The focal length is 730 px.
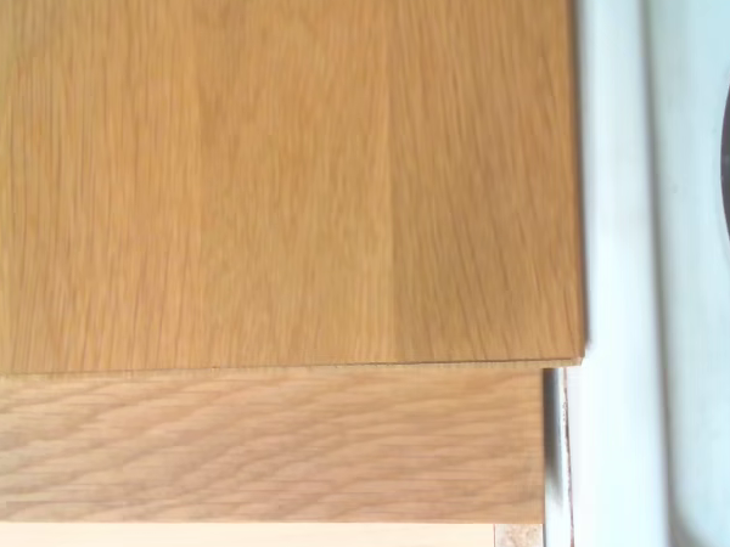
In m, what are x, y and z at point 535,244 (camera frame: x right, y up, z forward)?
(0.046, 0.008, 0.198)

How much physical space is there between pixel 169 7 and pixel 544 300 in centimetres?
13.1

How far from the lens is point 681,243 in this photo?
201 mm

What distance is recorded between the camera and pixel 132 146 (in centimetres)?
20.2

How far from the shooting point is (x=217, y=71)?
0.666 ft

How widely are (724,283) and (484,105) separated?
82 mm

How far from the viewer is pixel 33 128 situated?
20.3 cm

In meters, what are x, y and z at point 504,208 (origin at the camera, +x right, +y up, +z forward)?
(0.038, 0.018, 0.199)

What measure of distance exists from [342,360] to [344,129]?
6.4 cm

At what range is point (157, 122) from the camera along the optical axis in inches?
7.97

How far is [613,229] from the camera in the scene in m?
0.200

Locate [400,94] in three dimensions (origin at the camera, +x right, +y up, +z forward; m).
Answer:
(0.010, 0.050, 0.202)

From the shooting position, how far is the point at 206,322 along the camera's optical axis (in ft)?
0.652

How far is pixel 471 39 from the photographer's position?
0.665ft

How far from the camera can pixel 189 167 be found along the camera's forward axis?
0.201m

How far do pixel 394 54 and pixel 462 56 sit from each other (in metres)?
0.019

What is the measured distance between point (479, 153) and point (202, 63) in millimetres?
81

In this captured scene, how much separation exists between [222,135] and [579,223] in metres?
0.101
